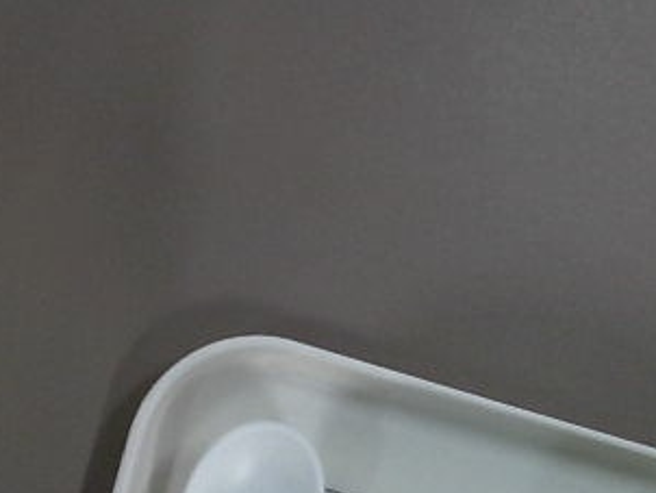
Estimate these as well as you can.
Q: Give the depth of the point at (631, 318) relative to the camera. Reply in plain English.
A: Estimated at 12.0 in.
Q: does the point at (31, 72) sit further than 20 in away from the lens
A: No.
Q: distance camera the point at (574, 454)
Reply in plain English.
A: Somewhere near 11.5 in.
Q: I need to know which is nearer the camera, the point at (135, 441) or the point at (537, 170). Reply in plain English.
A: Closer: the point at (135, 441)
Q: Report the depth value at the point at (402, 44). Reply in plain English.
A: Around 11.5 in.
Q: What's the camera's distance to the point at (587, 1)? Reply in plain English.
A: About 12.1 in from the camera.
Q: how far the point at (31, 72) from the point at (574, 454)
Reply in plain English.
A: ~7.3 in
